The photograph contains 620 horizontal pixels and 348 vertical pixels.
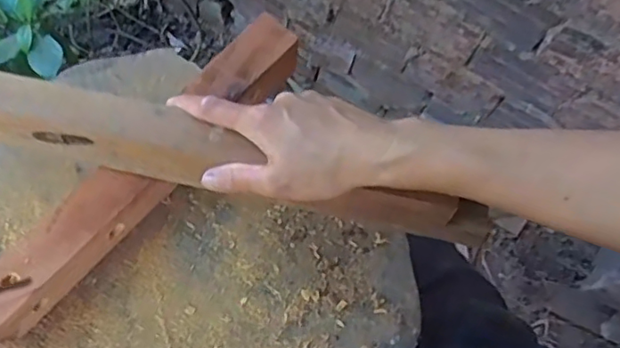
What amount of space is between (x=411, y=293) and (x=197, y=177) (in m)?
0.205

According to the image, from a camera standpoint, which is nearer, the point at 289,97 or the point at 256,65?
the point at 289,97

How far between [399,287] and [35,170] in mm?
340

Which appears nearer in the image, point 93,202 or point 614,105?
point 93,202

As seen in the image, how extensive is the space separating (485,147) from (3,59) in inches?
39.34

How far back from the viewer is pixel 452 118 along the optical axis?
1291mm

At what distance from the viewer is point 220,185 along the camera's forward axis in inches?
16.31

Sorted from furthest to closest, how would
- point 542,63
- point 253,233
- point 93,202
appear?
point 542,63 → point 253,233 → point 93,202

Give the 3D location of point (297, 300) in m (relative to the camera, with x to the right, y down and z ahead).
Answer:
(-0.013, 0.107, 0.479)

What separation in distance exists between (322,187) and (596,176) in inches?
5.95

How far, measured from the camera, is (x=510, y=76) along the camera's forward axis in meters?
1.101

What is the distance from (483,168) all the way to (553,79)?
773mm

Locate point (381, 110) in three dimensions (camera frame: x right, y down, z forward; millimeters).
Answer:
(156, -142, 1412)

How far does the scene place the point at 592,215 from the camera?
347mm

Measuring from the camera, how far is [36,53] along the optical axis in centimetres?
102.6

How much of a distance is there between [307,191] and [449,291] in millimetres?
277

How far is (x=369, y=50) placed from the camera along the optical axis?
1258 millimetres

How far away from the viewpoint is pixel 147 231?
1.596 feet

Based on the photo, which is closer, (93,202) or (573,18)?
(93,202)

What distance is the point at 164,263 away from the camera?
0.478 m

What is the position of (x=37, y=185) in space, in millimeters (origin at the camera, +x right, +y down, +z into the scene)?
(-247, 10, 488)

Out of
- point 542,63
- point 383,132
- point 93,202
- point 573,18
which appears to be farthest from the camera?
point 542,63

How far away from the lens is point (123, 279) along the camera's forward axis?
467 millimetres
